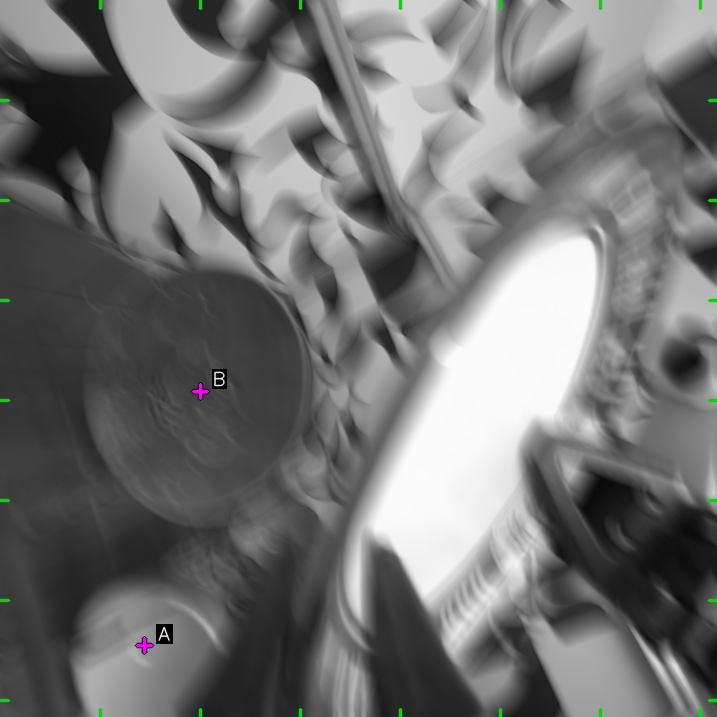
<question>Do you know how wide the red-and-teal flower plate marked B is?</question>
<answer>8.3 inches</answer>
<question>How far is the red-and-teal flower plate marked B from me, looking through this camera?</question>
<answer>14.8 inches</answer>
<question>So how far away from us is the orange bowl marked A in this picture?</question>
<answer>11.4 inches</answer>
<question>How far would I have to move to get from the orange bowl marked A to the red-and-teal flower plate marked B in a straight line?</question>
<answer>7.3 inches</answer>
